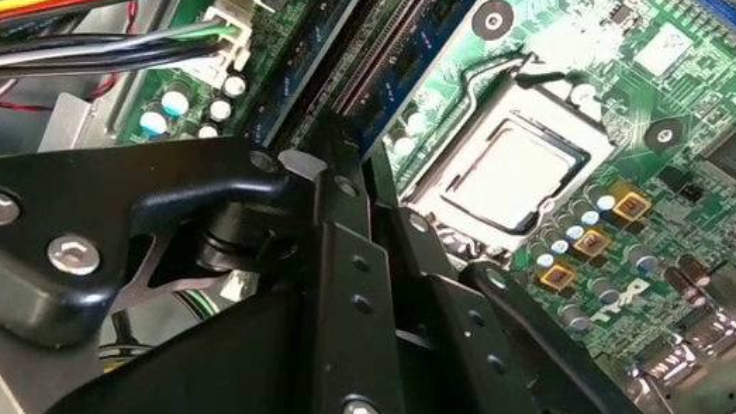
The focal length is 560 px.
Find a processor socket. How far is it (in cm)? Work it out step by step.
Position in the image: (524, 154)
Endpoints: (461, 233), (565, 102)
Size in the image = sqrt((565 - 461)**2 + (233 - 102)**2) = 167 px
Real size ~ 5.5 cm
Distance from the camera = focal length * real size / size in the image = 560 * 5.5 / 167 = 18.4 cm
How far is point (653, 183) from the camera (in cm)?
19.4
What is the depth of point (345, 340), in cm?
7.7
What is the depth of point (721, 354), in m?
0.226
